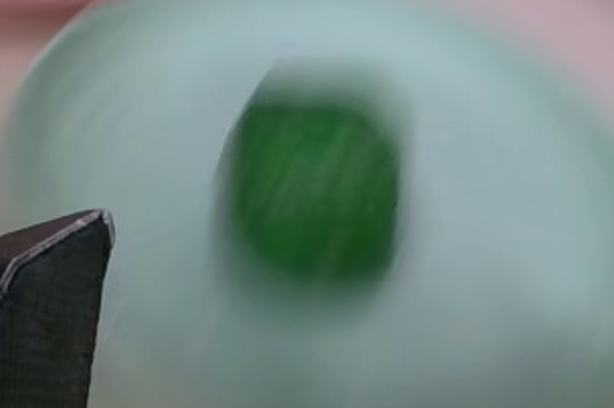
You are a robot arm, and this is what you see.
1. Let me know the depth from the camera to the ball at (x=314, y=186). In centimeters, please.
Measured from the camera, the ball at (x=314, y=186) is 20.6 centimeters away.
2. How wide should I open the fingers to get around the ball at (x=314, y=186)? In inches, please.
To fit around the ball at (x=314, y=186), the fingers should spread 1.8 inches.
